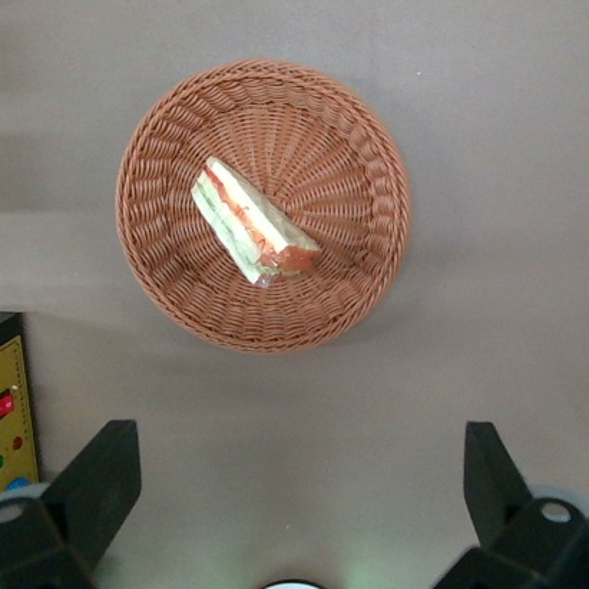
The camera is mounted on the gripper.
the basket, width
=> About 291 millimeters.
